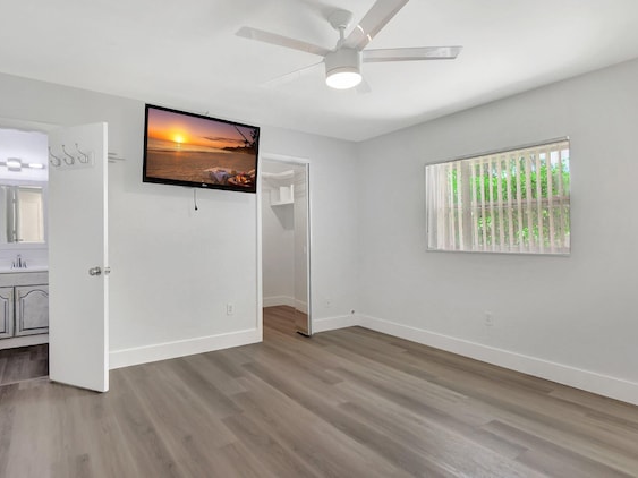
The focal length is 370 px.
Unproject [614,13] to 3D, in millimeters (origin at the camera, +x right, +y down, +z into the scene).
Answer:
(1751, -1338, 2130)

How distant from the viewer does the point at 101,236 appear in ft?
10.3

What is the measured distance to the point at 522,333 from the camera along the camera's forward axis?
338 cm

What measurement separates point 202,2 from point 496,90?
2551 millimetres

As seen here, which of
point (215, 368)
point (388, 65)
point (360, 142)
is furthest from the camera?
point (360, 142)

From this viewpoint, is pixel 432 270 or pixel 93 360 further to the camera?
pixel 432 270

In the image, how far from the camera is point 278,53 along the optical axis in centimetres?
276

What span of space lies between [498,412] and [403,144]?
3181mm

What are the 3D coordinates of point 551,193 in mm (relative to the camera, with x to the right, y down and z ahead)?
(2012, -398, 3141)

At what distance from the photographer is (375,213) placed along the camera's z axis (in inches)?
201

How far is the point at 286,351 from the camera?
4.12 metres

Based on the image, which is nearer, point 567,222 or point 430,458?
point 430,458

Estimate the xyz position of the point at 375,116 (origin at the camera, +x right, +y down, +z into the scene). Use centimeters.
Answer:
(64, -138, 416)

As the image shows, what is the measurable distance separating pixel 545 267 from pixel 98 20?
3818 millimetres

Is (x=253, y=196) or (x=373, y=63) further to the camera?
(x=253, y=196)

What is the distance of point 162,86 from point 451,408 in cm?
359

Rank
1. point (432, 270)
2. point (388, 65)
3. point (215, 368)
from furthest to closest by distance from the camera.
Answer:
point (432, 270) → point (215, 368) → point (388, 65)

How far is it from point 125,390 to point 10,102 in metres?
2.59

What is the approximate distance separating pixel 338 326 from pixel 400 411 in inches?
98.3

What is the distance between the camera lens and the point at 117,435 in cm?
241

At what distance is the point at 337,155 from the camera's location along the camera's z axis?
205 inches

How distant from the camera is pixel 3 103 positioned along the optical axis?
10.7ft

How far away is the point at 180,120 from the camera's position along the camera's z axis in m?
3.77
